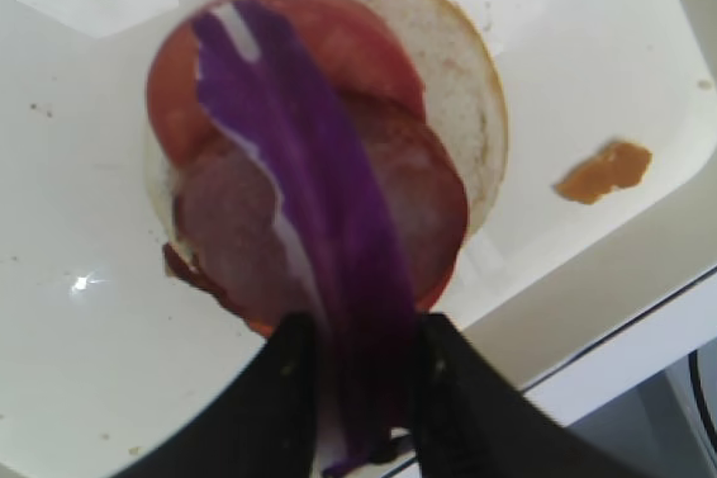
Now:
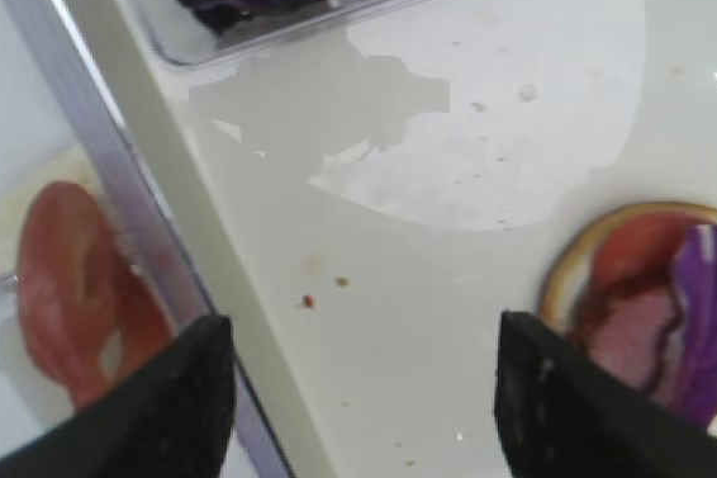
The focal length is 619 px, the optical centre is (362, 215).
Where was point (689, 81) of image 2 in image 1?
out of view
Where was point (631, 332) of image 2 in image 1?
[233, 219]
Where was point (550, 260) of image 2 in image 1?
[144, 138]
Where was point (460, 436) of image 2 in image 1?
[184, 397]
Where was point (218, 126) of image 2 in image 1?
out of view
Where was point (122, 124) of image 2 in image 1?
out of view
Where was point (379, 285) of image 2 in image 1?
out of view
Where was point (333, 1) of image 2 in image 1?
out of view
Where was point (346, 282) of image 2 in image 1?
out of view
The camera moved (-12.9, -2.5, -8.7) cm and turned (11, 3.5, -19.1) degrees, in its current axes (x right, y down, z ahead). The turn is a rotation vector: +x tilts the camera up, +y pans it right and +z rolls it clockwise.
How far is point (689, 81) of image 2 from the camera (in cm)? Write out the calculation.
Match in image 1: out of view, so can't triangulate
Depth ≈ 21.6 cm
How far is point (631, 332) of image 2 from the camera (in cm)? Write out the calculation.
Match in image 1: (233, 219)
Lens distortion: small
Without the rotation = (233, 219) rotated by (-11, -3.5, 19.1) degrees = (178, 288)
Shift in x = 178 - 631 = -453 px
Pixels from centre = 178 - 362 = -184 px
Depth = (focal length × move right - pixels from centre × move ahead) / shift = (619 × (-12.9) - (-184) × (-8.7)) / (-453) = (-7985.1 - 1600.8) / (-453) = -9585.9 / (-453) = 21.2 cm
